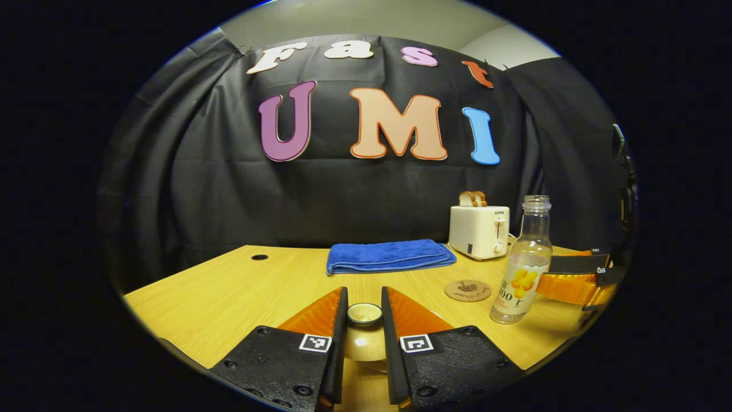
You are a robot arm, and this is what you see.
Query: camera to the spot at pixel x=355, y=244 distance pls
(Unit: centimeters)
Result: ~62.6 cm
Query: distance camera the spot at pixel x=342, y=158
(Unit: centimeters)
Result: ~58.5 cm
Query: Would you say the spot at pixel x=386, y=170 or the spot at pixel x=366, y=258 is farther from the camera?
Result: the spot at pixel x=386, y=170
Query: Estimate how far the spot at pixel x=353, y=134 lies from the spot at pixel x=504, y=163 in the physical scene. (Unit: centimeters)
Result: ~62.1 cm
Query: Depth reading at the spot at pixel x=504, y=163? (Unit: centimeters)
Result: ~57.5 cm
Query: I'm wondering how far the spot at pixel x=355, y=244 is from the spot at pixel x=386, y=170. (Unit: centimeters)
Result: ~30.4 cm
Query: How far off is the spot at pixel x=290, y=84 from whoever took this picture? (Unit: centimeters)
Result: ~54.6 cm
